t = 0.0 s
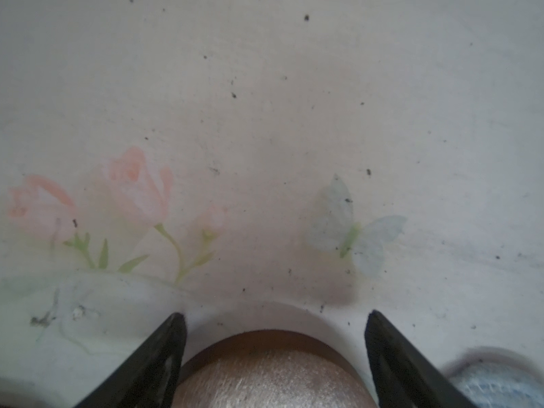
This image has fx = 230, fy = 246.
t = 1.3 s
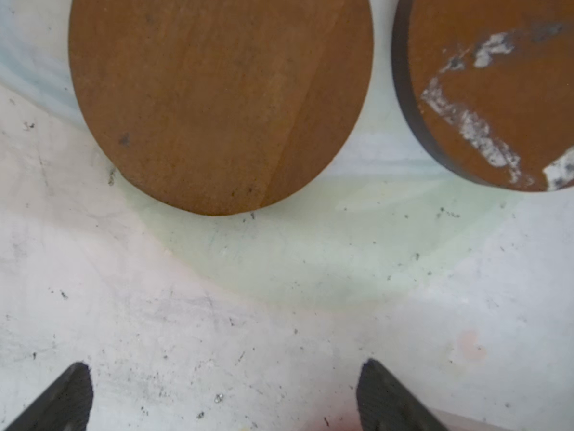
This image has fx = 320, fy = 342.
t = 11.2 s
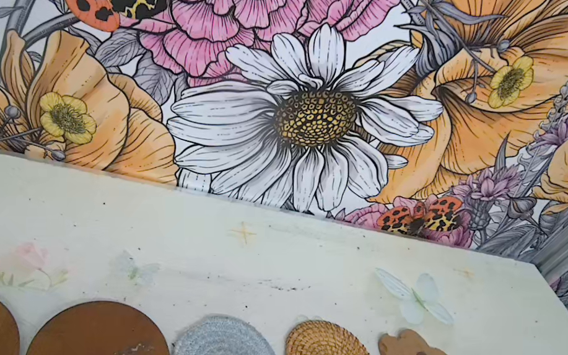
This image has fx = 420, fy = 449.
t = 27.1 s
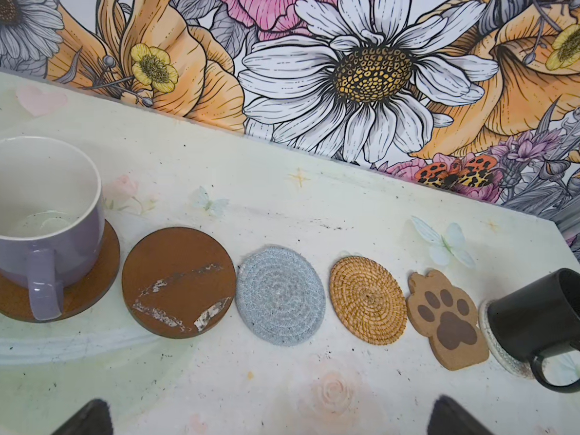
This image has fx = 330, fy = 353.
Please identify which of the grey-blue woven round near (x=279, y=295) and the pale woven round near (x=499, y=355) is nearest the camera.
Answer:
grey-blue woven round
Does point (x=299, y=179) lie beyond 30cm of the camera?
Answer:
Yes
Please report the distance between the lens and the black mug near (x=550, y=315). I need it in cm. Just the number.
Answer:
39.1
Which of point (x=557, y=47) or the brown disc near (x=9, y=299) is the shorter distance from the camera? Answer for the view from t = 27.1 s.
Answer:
brown disc near (x=9, y=299)
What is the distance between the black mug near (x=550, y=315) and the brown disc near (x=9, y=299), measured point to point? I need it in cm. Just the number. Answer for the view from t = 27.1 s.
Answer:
54.4
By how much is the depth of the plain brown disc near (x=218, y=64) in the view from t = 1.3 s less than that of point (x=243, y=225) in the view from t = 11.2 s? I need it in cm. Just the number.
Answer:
41.1
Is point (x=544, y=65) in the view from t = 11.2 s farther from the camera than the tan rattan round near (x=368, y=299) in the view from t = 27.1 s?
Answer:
Yes
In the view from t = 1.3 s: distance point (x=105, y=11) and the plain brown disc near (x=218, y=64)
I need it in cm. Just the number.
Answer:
4.3
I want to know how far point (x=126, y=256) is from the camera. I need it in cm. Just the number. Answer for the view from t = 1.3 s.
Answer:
12.7
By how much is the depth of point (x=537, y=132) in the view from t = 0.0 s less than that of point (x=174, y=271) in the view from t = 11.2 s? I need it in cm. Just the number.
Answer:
31.7
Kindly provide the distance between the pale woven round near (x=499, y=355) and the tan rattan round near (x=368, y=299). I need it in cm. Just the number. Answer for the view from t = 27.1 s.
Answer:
19.3
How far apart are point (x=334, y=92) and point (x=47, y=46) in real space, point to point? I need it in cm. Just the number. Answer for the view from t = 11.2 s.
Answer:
31.3
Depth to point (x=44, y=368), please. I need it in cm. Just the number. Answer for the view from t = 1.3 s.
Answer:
12.8
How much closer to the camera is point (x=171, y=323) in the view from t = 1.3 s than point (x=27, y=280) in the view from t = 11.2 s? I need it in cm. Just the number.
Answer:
21.5
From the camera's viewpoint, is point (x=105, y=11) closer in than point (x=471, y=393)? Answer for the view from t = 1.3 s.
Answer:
Yes
